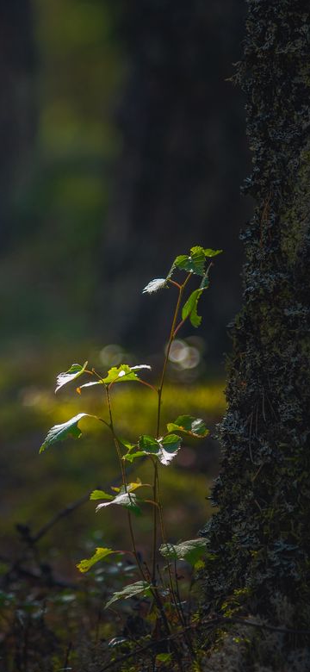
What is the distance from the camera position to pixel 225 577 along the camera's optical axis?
2.52 m

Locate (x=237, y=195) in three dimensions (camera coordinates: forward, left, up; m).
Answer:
(8.78, -0.84, 1.45)

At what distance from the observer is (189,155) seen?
9.04 metres

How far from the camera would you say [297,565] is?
2.31 m

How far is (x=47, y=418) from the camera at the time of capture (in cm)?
657

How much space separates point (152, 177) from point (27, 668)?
22.6 ft

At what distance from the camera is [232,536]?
8.21 ft

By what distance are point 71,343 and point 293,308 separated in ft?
25.8

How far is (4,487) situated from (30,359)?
378 cm

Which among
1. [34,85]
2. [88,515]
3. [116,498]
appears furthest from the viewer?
[34,85]

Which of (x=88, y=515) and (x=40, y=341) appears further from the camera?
(x=40, y=341)

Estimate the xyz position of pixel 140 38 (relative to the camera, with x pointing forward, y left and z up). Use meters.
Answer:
(9.24, 0.15, 3.24)

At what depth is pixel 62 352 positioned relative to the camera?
919 centimetres

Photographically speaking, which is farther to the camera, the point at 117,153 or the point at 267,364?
the point at 117,153

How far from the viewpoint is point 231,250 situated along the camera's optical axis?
8908 mm

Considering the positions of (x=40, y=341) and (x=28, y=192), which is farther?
(x=28, y=192)

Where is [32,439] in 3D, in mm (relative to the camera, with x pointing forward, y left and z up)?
(6356, 915, -773)

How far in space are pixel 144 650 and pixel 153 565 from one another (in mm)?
267

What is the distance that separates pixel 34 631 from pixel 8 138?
466 inches

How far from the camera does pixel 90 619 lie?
11.2 ft

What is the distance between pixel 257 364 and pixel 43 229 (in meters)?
12.7

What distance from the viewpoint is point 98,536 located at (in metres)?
3.48

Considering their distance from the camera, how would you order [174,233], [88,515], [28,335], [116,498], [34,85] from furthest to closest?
[34,85] → [28,335] → [174,233] → [88,515] → [116,498]
